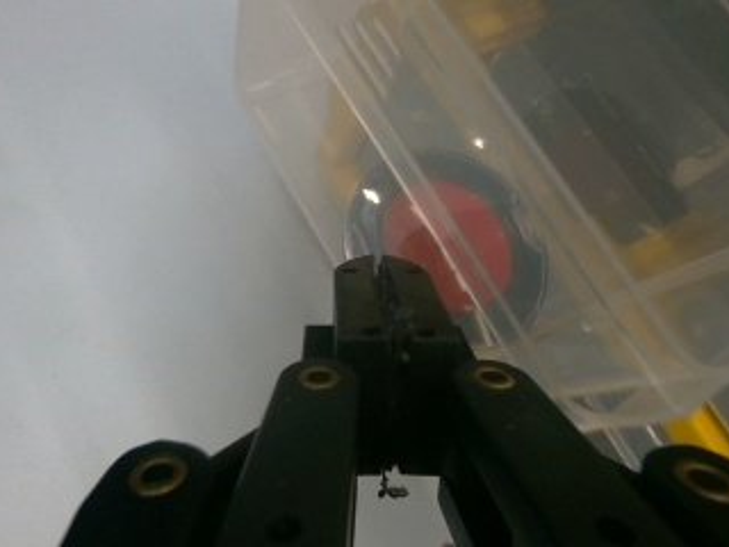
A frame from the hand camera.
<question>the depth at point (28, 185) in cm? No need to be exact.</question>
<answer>The depth is 23 cm.</answer>
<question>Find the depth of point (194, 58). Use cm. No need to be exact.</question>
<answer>Roughly 29 cm.</answer>
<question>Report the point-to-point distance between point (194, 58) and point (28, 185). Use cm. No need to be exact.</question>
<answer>Roughly 12 cm.</answer>
